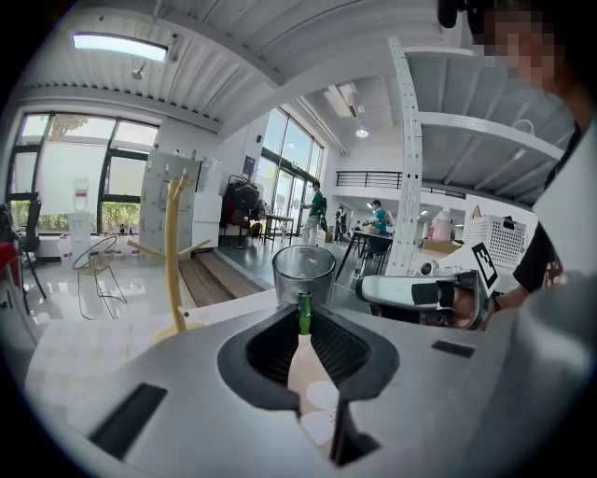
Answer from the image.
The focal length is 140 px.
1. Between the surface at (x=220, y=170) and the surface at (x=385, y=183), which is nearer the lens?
surface at (x=220, y=170)
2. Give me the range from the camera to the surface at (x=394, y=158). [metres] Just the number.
5.23
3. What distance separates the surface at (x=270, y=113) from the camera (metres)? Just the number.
3.63
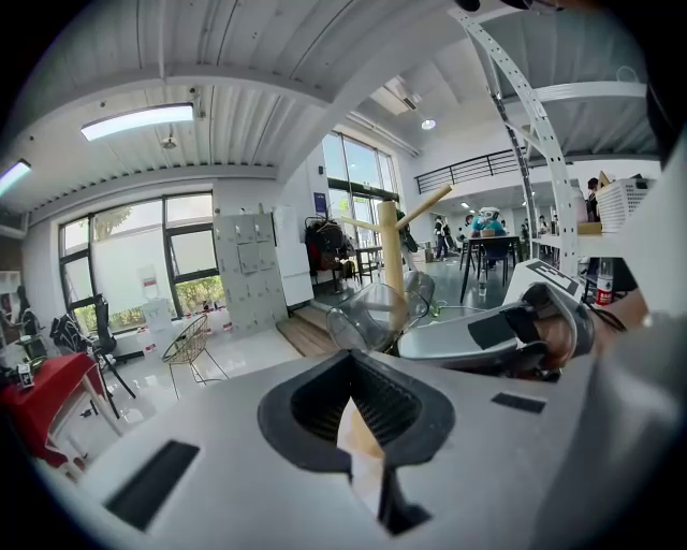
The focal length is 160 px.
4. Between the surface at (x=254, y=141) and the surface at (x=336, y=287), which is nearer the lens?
surface at (x=254, y=141)
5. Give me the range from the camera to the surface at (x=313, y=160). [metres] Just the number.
3.39
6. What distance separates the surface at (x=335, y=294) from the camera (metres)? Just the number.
2.92
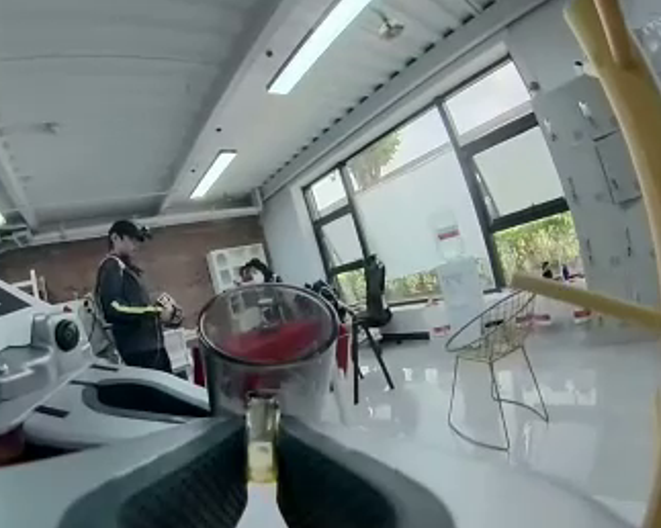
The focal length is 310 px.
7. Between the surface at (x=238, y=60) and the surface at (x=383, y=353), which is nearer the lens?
surface at (x=238, y=60)
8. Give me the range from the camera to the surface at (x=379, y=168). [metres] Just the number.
4.08
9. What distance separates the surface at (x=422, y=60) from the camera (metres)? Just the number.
2.92
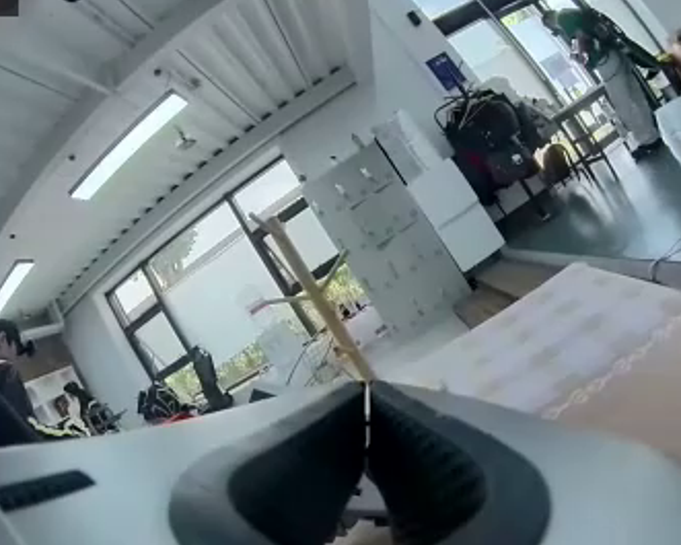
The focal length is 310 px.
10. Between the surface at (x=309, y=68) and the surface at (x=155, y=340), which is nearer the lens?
surface at (x=309, y=68)
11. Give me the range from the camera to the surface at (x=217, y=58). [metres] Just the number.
2.08
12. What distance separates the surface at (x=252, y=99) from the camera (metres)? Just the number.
2.87
